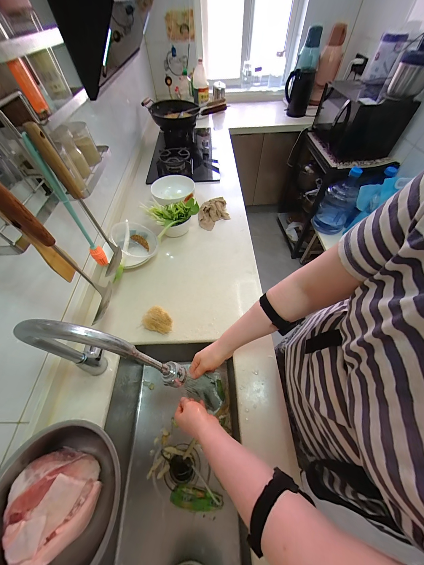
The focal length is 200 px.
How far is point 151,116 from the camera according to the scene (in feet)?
3.913

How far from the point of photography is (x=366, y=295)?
0.875 feet

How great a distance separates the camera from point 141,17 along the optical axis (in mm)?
1175

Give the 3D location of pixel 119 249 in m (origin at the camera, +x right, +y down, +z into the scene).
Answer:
(-0.249, -0.088, 0.539)

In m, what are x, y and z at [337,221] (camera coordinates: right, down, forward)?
(0.819, -0.398, 1.303)

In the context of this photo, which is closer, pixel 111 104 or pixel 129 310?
pixel 129 310

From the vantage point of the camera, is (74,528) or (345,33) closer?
(74,528)

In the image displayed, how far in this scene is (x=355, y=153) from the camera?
1208mm

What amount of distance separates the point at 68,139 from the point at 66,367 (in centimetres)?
58.8

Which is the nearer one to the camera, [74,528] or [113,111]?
[74,528]

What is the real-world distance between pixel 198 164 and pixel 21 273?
1246mm

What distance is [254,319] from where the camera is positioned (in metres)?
0.438

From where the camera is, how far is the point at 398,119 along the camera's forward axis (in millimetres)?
1039

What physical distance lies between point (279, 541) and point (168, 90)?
234.1 centimetres

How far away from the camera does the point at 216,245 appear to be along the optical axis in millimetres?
837

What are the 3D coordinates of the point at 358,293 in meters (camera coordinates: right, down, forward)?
(0.214, 0.017, 0.292)

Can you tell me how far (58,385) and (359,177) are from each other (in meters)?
1.603

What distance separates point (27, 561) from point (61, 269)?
496mm

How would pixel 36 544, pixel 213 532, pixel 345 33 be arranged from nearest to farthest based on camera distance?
pixel 36 544 < pixel 213 532 < pixel 345 33

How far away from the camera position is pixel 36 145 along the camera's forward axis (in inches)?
12.48

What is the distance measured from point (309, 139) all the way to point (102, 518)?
6.761 feet

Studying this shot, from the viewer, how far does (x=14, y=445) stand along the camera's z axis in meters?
0.431

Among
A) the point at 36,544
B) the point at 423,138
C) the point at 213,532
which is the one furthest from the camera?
the point at 423,138
